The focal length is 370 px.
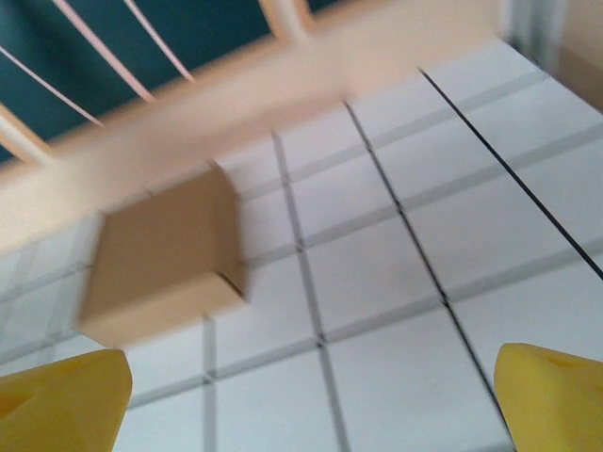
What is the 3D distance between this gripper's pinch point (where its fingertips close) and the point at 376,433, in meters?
0.18

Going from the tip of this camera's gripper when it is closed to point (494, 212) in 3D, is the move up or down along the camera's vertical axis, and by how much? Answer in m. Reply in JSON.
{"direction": "up", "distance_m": 0.049}

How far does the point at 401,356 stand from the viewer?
0.26 metres

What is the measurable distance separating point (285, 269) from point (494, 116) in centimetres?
25.9

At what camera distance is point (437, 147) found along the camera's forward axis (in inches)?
14.71

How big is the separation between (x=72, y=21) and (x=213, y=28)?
0.14 metres

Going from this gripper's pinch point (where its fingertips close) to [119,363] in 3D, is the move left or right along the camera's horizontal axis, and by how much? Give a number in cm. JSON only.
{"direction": "left", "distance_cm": 4.6}

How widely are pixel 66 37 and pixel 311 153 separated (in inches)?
11.02

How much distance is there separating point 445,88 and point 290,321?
12.48 inches

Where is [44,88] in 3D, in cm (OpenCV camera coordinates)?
(-28.3, -15.6, 40.7)

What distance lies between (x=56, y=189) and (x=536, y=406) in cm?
57.8

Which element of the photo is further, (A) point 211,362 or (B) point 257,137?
(B) point 257,137

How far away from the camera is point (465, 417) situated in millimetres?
227

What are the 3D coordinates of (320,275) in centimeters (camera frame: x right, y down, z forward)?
(1.7, 4.0, 33.1)

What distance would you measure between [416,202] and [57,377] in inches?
12.30

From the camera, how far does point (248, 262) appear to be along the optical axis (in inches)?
14.62

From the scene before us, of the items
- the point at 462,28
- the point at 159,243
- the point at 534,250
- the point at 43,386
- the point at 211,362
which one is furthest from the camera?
the point at 462,28

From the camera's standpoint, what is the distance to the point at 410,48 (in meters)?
0.44

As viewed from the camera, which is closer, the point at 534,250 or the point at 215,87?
the point at 534,250

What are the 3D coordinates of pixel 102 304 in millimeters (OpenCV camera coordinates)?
(-180, 68, 334)

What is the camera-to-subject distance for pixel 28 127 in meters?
0.43

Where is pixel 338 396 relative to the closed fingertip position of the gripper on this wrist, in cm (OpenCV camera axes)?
(2.4, 8.4, 16.9)

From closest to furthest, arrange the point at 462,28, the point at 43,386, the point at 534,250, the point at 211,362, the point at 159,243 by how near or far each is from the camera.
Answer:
the point at 43,386 < the point at 534,250 < the point at 211,362 < the point at 159,243 < the point at 462,28

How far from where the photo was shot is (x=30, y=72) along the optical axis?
1.289ft

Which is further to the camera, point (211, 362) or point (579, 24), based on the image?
point (579, 24)

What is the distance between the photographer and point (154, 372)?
332 millimetres

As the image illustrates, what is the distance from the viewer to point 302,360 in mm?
289
